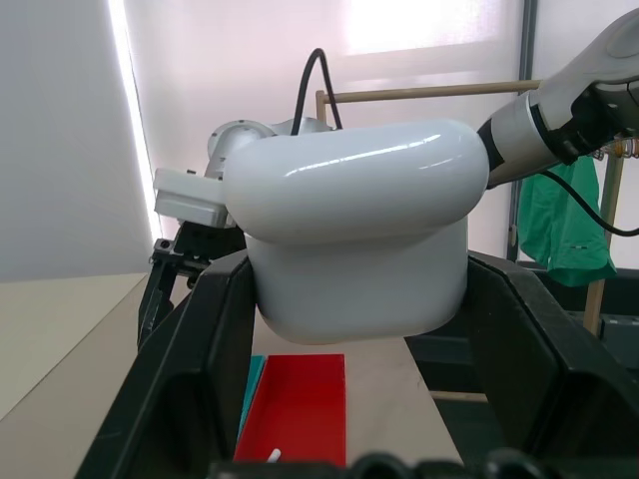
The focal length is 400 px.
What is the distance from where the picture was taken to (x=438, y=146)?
0.072 meters

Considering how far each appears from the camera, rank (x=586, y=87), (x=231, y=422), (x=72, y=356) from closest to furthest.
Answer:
1. (x=231, y=422)
2. (x=586, y=87)
3. (x=72, y=356)

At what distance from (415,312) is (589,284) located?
0.965 meters

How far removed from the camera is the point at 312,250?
0.086m

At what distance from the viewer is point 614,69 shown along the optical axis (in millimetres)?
266

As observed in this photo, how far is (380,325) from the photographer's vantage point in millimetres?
91

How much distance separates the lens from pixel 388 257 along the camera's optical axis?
0.086 m

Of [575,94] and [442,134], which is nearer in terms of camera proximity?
[442,134]

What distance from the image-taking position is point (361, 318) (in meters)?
0.091

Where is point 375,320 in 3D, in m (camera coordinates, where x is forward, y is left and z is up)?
(0.091, -0.013, -0.019)

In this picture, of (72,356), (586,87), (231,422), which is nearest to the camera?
(231,422)

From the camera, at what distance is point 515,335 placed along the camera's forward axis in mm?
69

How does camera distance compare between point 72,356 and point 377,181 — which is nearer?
point 377,181

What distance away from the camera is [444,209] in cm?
7.4

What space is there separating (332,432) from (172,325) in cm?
27.3

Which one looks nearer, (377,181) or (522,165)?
(377,181)

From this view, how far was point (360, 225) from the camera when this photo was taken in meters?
0.076

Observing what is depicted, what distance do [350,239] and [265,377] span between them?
286 mm

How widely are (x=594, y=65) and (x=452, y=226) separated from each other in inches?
11.23

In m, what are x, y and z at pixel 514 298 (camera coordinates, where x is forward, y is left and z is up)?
(0.072, -0.036, -0.011)

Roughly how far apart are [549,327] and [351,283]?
40mm

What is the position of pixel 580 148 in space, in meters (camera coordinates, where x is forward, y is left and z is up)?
(0.301, -0.202, 0.072)

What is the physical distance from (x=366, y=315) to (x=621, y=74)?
290 millimetres
